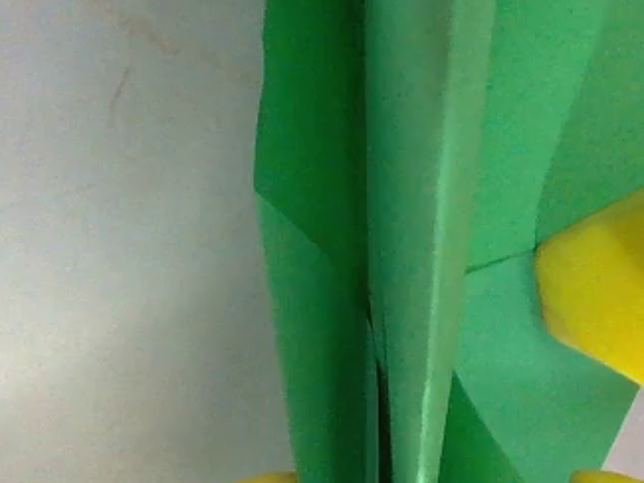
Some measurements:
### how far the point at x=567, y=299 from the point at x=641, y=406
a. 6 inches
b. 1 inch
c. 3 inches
c.

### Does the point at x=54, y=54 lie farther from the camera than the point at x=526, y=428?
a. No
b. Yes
a.

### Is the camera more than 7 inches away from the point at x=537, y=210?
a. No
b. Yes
a.

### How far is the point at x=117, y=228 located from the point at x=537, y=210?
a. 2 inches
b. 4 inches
a.

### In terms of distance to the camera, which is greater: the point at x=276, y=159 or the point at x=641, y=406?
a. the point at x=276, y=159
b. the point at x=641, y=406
b.

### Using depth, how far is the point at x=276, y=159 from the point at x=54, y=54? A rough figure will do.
1 inch.

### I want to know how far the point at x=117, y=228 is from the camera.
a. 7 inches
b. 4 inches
b.

